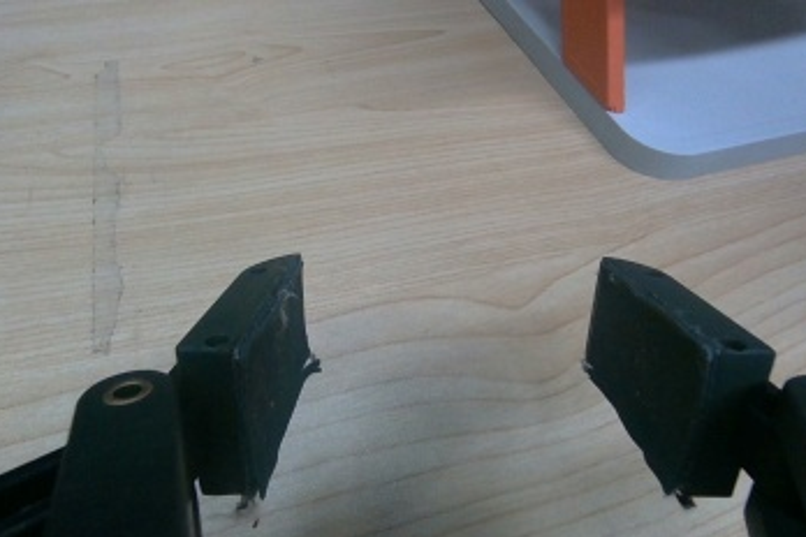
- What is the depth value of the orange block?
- 193 millimeters.
